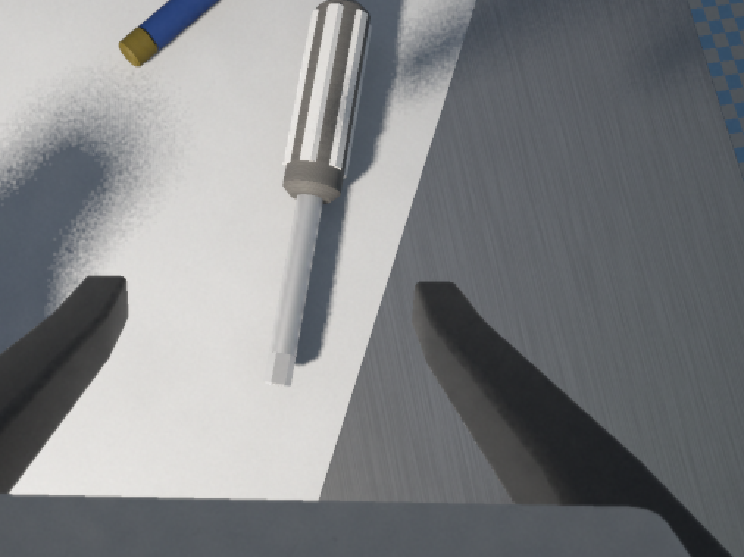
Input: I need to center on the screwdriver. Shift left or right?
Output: right
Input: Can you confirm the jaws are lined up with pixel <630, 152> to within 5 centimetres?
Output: no
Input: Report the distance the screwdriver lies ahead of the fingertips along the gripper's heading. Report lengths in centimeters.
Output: 8.9 centimetres
